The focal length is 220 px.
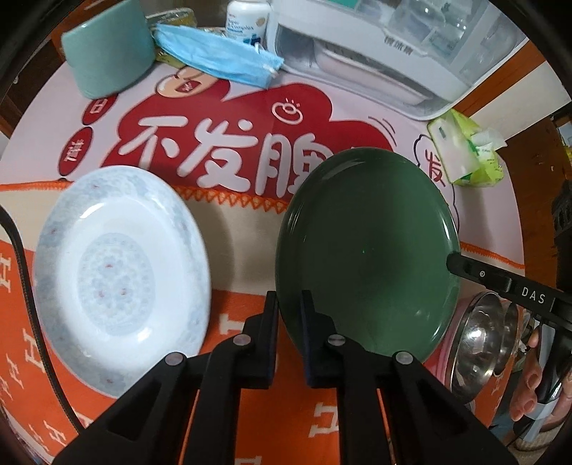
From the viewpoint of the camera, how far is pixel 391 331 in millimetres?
142

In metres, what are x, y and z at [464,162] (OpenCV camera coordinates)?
(0.238, -0.106, 0.203)

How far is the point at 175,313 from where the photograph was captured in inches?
5.45

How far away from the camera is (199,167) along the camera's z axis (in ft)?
0.566

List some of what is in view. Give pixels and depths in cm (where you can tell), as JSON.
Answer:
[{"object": "white appliance", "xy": [393, 53]}, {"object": "pill bottle", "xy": [247, 18]}, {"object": "blue face mask", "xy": [218, 57]}, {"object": "dark green plate", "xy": [368, 246], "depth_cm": 14.3}, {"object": "teal cup", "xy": [107, 57]}, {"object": "white patterned plate", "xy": [118, 271], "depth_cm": 13.7}]

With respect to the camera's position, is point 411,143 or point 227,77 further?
point 411,143

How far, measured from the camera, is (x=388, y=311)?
0.471ft

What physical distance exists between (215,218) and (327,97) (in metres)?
0.191

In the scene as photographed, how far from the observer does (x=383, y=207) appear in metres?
0.147

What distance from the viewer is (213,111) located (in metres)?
0.184

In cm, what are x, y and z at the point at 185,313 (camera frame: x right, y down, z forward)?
(-6.8, 4.9, 13.6)

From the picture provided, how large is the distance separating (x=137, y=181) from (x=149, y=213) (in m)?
0.027

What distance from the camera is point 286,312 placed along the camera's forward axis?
117 millimetres

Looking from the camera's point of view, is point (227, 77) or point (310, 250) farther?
point (227, 77)

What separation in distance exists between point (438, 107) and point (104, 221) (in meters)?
0.403

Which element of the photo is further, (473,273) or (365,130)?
(365,130)

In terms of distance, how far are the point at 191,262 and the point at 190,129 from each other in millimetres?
129

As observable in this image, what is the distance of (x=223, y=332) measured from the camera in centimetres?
15.4
